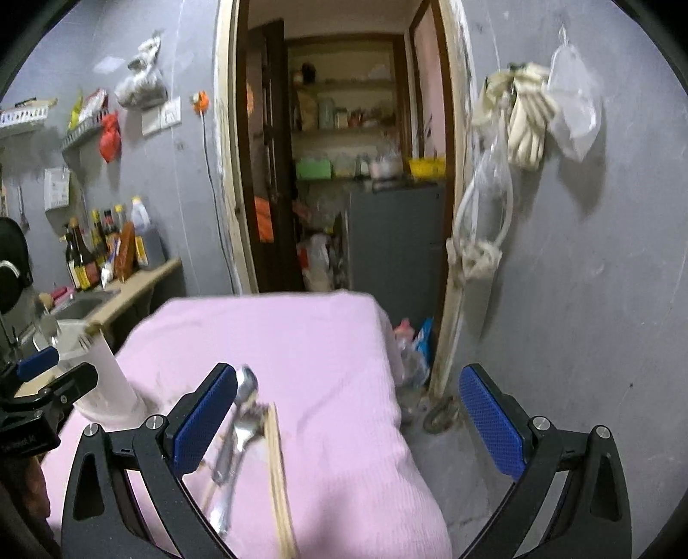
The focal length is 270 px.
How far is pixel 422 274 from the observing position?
1.231 metres

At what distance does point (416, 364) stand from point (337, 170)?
145.2cm

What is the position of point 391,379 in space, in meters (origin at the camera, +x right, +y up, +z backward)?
(0.060, -0.116, -0.330)

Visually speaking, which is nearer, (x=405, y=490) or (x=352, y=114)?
(x=405, y=490)

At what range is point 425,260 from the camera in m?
1.197

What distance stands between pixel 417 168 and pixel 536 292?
84.4 cm

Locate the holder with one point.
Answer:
(103,374)

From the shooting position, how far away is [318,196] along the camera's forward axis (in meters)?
1.912

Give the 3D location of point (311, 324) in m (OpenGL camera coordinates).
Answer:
(-0.055, -0.057, -0.428)

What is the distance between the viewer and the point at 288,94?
51.44 inches

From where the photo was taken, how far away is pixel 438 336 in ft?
3.323

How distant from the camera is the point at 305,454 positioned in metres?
0.226

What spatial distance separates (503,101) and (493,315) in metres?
0.662

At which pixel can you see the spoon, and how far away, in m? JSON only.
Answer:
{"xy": [245, 391], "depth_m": 0.294}

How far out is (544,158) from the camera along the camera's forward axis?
0.433 m

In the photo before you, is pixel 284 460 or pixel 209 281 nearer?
pixel 284 460

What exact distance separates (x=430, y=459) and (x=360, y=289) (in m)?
0.821

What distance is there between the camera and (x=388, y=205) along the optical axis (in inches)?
42.28

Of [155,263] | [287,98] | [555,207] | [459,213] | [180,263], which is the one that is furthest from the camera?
[287,98]

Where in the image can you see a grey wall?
[580,267]
